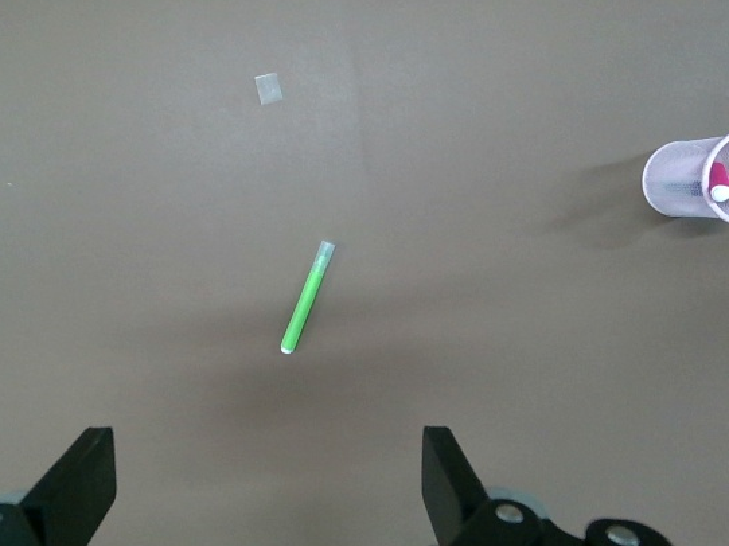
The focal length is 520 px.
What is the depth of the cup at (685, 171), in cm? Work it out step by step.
True span ≈ 7.6 cm
Opposite edges: (685, 141), (685, 217)
Span in the image = 217 - 141 = 76 px
Distance from the camera = focal length · true span / span in the image = 520 · 7.6 / 76 = 52.0 cm
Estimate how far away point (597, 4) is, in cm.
53.8
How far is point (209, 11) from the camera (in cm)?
54.5
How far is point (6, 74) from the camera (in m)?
0.555
